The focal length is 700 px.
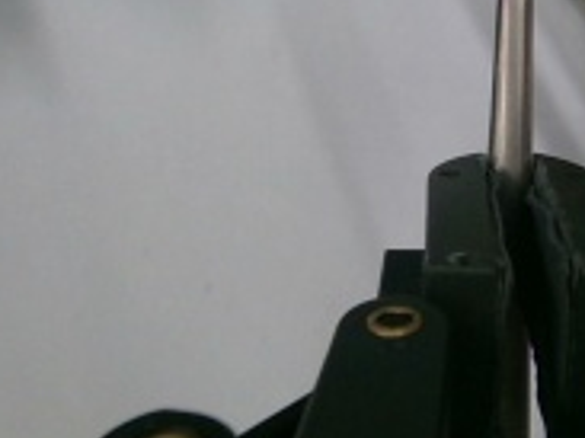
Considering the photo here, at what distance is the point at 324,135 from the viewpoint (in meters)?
0.20

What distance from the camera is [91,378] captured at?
201 millimetres

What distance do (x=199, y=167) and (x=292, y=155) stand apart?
1.09 inches

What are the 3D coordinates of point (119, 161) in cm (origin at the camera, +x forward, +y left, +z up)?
(22.1, 5.0, 1.8)

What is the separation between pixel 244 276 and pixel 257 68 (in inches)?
2.56

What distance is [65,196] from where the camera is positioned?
222 mm

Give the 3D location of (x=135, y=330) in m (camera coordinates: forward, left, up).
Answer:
(0.202, 0.040, -0.029)

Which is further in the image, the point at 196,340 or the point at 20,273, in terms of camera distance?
the point at 20,273

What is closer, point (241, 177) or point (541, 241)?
point (541, 241)

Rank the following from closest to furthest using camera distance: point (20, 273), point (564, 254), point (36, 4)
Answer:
point (564, 254) < point (20, 273) < point (36, 4)

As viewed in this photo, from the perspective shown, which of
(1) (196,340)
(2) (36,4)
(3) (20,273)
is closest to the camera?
(1) (196,340)

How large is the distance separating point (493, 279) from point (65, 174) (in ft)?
0.58

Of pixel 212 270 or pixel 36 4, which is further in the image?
pixel 36 4

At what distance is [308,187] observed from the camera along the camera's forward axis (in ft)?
0.66

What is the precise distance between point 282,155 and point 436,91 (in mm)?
48

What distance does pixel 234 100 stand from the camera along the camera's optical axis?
0.709 feet

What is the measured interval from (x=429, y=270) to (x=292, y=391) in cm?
11.8

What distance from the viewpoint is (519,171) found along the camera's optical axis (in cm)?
9.3

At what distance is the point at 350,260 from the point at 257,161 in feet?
0.14

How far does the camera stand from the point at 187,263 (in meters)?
0.20

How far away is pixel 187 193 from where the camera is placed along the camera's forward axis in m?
0.21

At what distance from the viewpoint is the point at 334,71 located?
210 millimetres

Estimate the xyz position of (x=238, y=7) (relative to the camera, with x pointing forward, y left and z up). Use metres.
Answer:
(0.227, 0.017, 0.068)
